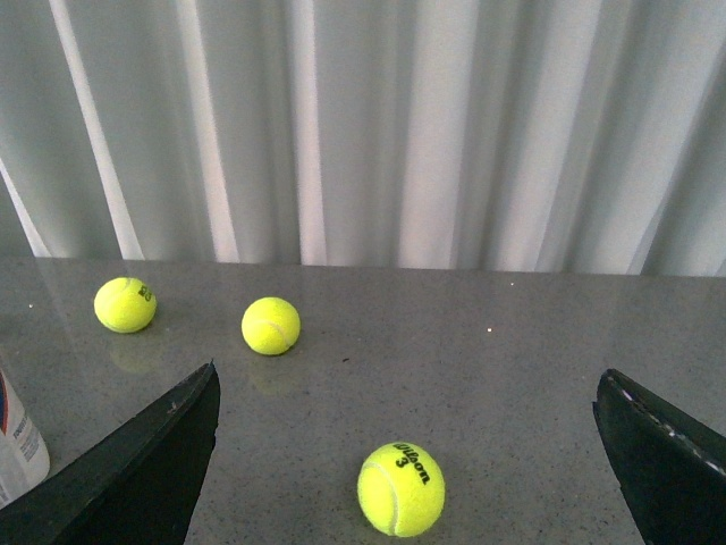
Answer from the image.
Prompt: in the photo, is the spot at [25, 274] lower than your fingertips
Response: No

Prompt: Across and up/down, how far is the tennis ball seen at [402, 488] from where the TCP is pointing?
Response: Right 1.9 cm / down 22.3 cm

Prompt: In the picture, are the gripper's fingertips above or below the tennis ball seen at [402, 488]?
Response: Above

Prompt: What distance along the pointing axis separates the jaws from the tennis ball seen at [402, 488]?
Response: About 12.8 cm

